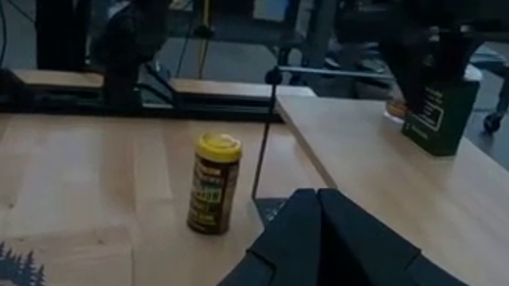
Quick check: width of the tin? (in millimeters) Digits only. Answer: 45
How long is the tin, measured along its longest visible side? (in millimeters) Digits only. Answer: 74
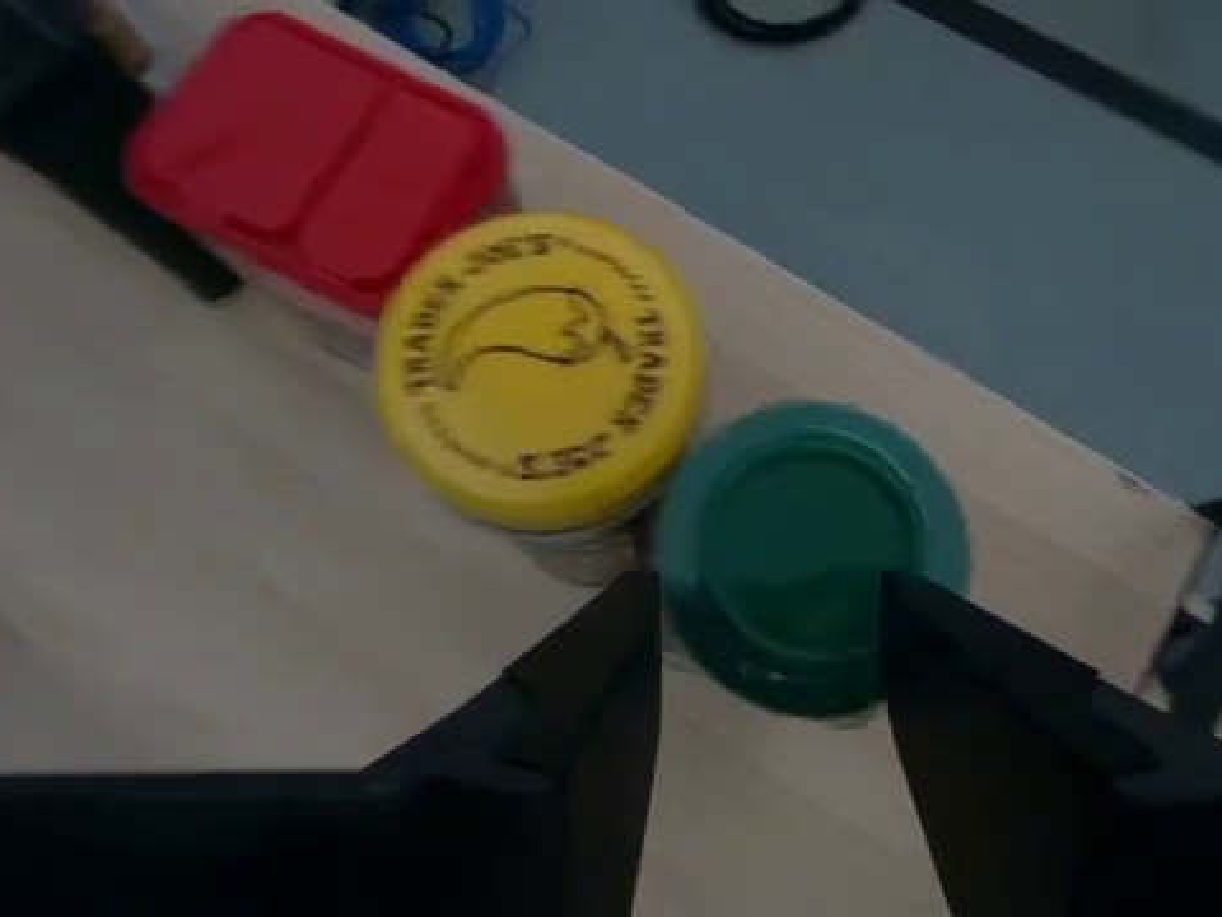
Quick check: width of the yellow-capped jar seen at (538, 375)? (in millimeters) Digits only. Answer: 47
